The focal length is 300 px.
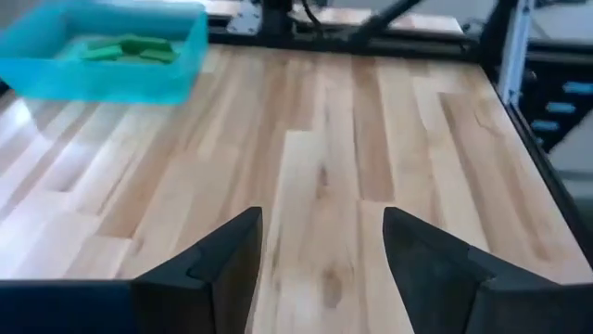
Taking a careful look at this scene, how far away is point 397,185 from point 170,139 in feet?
0.931

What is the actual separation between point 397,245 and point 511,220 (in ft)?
0.990

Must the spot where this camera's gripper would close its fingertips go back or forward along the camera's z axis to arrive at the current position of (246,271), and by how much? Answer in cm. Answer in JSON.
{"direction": "back", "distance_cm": 2.6}

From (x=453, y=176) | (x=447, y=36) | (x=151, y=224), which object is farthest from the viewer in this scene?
(x=447, y=36)

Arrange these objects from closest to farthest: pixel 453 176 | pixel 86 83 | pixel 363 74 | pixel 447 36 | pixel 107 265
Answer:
pixel 107 265
pixel 453 176
pixel 86 83
pixel 363 74
pixel 447 36

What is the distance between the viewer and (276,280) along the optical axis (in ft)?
0.890

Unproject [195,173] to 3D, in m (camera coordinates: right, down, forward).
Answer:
(-0.119, 0.005, 0.346)

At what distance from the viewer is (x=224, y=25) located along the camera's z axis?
1.807 ft

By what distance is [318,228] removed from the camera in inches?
12.07

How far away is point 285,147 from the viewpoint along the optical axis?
14.88 inches

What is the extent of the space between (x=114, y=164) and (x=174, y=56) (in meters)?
0.224

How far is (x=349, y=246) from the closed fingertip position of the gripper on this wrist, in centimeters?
19.8

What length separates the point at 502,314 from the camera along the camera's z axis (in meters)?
0.054

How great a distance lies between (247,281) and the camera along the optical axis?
0.085 metres

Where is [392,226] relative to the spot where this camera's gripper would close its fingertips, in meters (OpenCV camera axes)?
(0.020, -0.001, -0.013)

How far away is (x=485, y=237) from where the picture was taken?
0.305 m

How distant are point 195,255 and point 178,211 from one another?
26.7 cm

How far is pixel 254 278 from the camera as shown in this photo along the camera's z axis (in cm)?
9.5

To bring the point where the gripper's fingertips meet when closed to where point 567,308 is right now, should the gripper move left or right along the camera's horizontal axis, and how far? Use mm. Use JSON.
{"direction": "right", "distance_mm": 28}

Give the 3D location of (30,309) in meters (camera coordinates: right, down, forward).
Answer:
(-0.031, 0.016, 0.034)

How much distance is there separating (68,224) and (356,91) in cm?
39.8

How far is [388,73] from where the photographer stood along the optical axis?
19.34 inches

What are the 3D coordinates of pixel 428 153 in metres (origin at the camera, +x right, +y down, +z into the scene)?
(0.164, -0.020, 0.378)

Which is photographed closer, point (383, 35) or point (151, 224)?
point (151, 224)

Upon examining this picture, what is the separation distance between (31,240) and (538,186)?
547mm

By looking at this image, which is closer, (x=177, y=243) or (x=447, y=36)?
(x=177, y=243)
